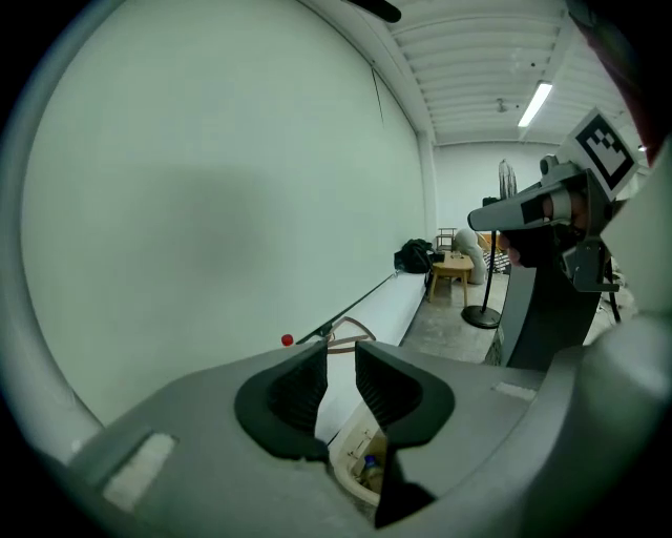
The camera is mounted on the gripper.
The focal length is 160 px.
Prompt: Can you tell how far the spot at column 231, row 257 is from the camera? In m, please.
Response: 0.355

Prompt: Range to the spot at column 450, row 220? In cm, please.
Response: 276.9

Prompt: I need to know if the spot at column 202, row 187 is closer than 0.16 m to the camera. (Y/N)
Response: N

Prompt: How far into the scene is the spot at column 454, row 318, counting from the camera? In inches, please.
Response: 51.3

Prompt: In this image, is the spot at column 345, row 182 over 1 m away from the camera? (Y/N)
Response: N

